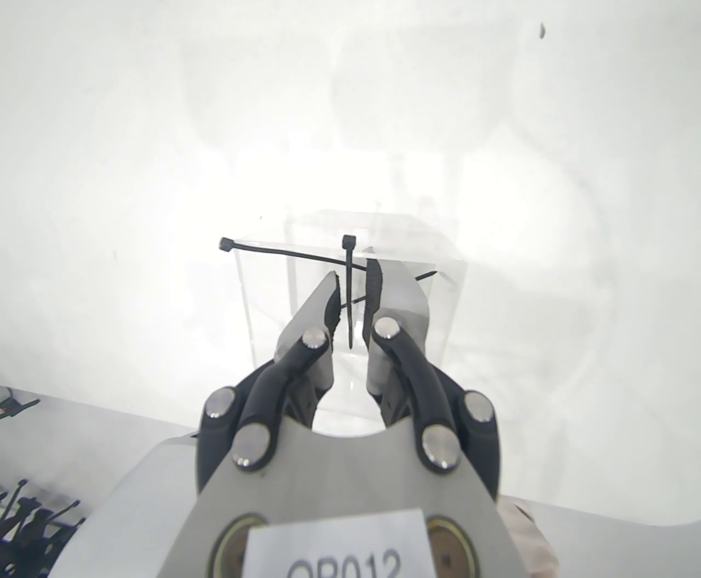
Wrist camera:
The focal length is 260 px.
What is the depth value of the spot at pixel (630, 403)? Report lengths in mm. 147mm.
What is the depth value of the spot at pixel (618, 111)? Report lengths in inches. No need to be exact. 4in.
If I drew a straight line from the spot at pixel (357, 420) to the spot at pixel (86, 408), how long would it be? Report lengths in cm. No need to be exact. 268cm.
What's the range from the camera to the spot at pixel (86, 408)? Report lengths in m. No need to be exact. 1.78m.
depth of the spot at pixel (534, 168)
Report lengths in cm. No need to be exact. 11cm.
